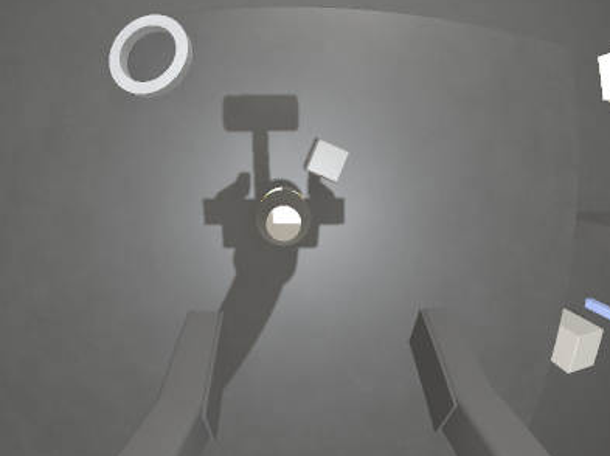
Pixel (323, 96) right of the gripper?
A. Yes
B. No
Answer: A
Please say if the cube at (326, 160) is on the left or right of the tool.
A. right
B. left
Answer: A
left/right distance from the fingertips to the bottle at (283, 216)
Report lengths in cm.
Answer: left: 1.4 cm
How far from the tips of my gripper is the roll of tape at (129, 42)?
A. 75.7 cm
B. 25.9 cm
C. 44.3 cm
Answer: C
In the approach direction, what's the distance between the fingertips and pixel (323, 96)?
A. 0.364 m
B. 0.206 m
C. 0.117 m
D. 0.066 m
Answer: A
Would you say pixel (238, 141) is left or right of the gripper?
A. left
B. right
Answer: A
